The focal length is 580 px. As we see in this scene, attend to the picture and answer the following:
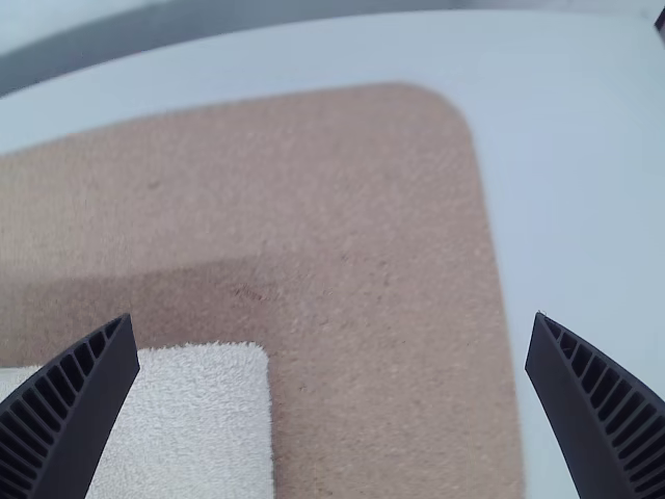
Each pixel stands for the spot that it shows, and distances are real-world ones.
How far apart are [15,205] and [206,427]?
17.7cm

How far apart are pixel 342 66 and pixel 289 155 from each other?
0.210ft

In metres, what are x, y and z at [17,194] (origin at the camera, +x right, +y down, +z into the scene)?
(-0.196, -0.041, 0.293)

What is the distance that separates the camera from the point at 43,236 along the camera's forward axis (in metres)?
0.284

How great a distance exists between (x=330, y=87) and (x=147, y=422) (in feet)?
0.660

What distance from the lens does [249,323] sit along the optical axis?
26.9 centimetres

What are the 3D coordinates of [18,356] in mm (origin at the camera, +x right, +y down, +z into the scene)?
(-179, 52, 266)

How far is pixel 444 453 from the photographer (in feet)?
0.822

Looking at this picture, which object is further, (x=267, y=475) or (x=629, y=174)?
(x=629, y=174)

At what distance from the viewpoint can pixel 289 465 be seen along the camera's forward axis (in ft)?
0.823

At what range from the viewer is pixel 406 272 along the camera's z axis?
0.273 m

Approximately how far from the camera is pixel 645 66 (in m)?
0.316

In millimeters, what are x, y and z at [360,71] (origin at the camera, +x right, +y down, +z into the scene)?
(11, -107, 306)

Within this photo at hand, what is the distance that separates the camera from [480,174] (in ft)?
0.939

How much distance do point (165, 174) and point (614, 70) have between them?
28.4cm

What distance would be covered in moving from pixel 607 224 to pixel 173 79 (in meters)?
0.261

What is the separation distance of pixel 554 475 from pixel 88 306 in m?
0.252

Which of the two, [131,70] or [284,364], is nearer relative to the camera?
[284,364]

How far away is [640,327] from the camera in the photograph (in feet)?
0.870

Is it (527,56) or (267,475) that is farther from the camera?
(527,56)

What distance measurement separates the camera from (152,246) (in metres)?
0.280
